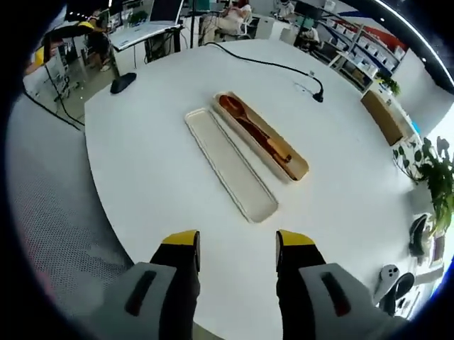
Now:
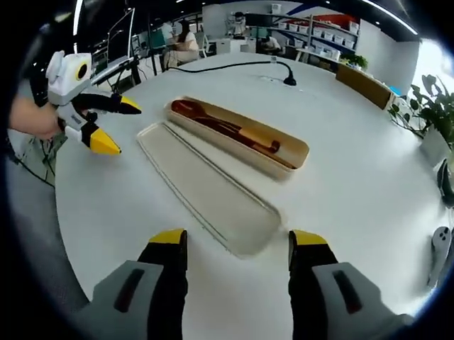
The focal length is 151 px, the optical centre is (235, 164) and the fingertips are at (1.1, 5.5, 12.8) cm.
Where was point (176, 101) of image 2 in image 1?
[224, 96]
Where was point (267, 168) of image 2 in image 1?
[278, 173]
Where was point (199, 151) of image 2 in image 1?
[233, 142]
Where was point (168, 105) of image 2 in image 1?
[216, 97]
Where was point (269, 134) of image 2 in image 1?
[286, 149]
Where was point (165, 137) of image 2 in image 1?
[209, 122]
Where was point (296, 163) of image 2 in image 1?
[298, 176]
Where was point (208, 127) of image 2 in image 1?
[244, 129]
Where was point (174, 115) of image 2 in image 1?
[220, 109]
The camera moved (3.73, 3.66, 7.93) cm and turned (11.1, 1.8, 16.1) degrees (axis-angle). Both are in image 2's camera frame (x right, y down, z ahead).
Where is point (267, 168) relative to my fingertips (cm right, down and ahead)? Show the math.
Match in image 1: (278, 173)
Lens distortion: small
Without the rotation = (278, 173) rotated by (-11.1, -1.8, -16.1) degrees = (279, 190)
Disparity in y = 190 - 168 = 22 px
Pixels from centre = 190 - 164 = 26 px
Depth = (focal length · move down - pixels from centre · move ahead) / disparity = (151 · 3.66 - 26 · 7.93) / 22 = (552.66 - 206.18) / 22 = 346.48 / 22 = 15.7 cm
Right of the camera = (x - centre x) · depth / focal length = (267 - 235) · 15.7 / 151 = 3.3 cm
Down from the camera = (y - centre y) · depth / focal length = (168 - 164) · 15.7 / 151 = 0.4 cm
From the fingertips = (right, down, depth) - fingertips = (3.3, 0.4, 15.7) - (1.1, 5.5, 12.8) = (2.2, -5.1, 2.9) cm
Between the fingers? no
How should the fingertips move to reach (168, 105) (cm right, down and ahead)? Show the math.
Match in image 1: (216, 97)
Lens distortion: noticeable, but triangulation still works here
Without the rotation = (216, 97) rotated by (-11.1, -1.8, -16.1) degrees = (199, 137)
Disparity in y = 137 - 105 = 32 px
Pixels from centre = 137 - 164 = -27 px
Depth = (focal length · move down - pixels from centre · move ahead) / disparity = (151 · 3.66 - (-27) · 7.93) / 32 = (552.66 - (-214.11)) / 32 = 766.77 / 32 = 24.0 cm
Right of the camera ≈ -12.1 cm
Down from the camera ≈ -10.8 cm
From the fingertips = (right, down, depth) - fingertips = (-12.1, -10.8, 24.0) - (1.1, 5.5, 12.8) = (-13.2, -16.3, 11.2) cm
Between the fingers? no
